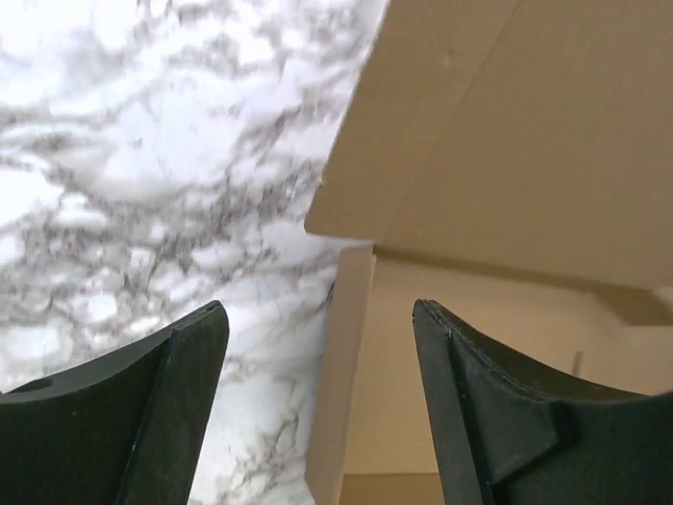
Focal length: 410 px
Measured from the fingertips, the box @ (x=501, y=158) is 12.8 cm away.
